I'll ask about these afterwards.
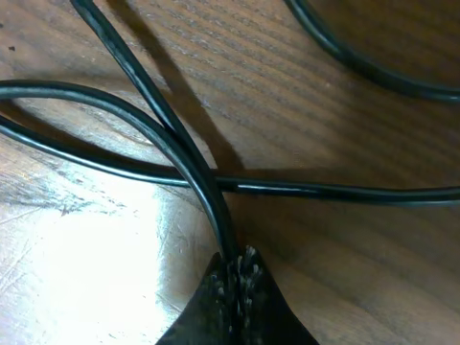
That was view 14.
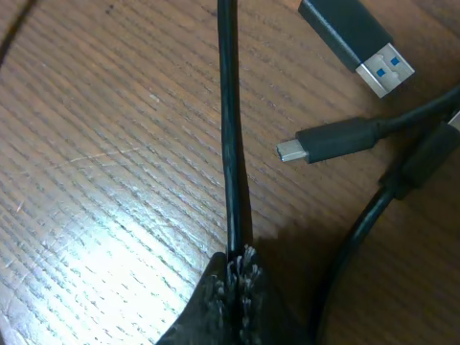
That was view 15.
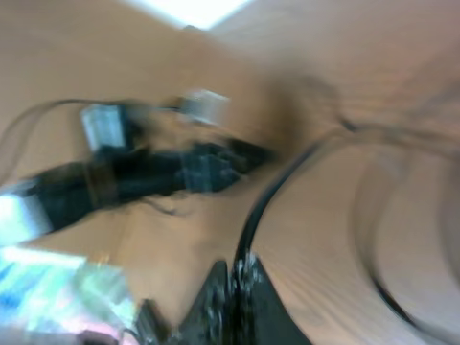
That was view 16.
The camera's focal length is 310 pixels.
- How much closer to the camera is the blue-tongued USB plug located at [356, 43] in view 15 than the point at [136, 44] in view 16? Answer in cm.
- 82.8cm.
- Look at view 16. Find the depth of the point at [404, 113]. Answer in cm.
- 29.4cm.
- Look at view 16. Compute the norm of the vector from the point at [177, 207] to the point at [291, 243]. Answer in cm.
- 37.9cm.
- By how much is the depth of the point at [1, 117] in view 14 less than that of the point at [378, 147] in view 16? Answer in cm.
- 21.6cm.
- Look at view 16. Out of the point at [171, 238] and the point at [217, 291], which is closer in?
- The point at [217, 291].
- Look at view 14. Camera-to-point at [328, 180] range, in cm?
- 9.3cm.
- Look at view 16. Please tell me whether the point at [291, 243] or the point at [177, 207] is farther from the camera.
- The point at [177, 207].
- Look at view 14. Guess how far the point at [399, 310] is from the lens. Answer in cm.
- 9.9cm.
